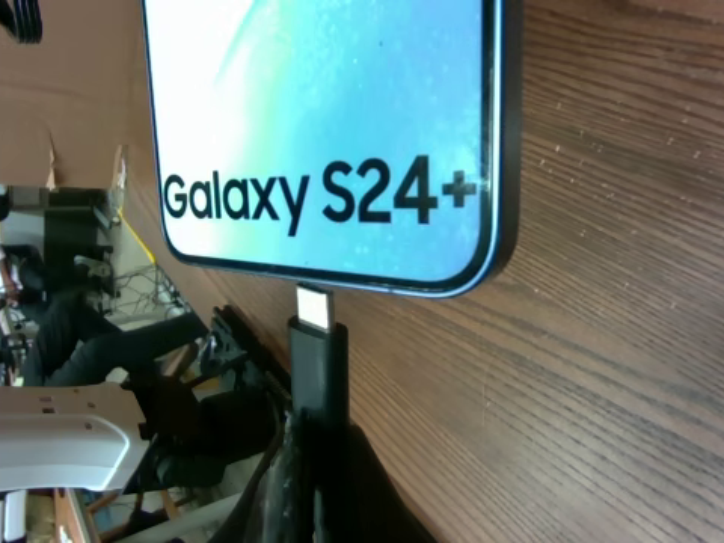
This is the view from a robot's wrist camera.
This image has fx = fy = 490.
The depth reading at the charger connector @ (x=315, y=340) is nine centimetres.
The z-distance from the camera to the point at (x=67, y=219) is three hundred forty-five centimetres.
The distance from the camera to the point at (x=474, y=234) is six centimetres.
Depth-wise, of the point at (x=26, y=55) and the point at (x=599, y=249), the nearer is the point at (x=599, y=249).
